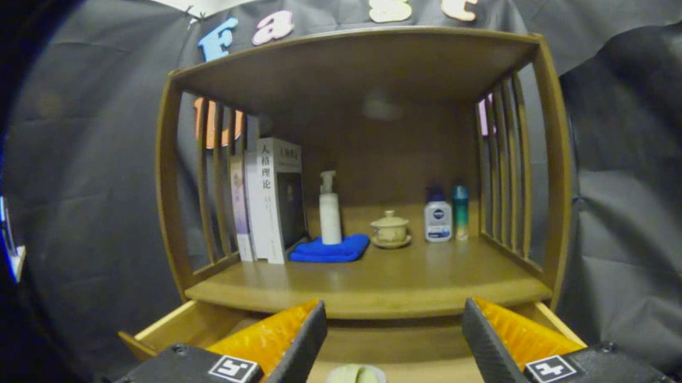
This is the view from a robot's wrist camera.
- Figure out the depth difference between the surface at (577, 39) and the closer surface at (364, 46)
Give it in mm.
- Approximately 110 millimeters.
- Give me the range from the camera to the surface at (513, 48). Give it in mm.
- Approximately 246 millimeters.
- How much farther from the viewer is the surface at (187, 198) than the surface at (363, 144)? Give it in mm.
- Approximately 522 millimeters.
- What's the z-distance of the surface at (358, 172) from the camera? Give it in mm.
- Approximately 623 millimeters.
- From the camera, how far is the surface at (580, 199)? Give it in mm.
- Approximately 632 millimeters.
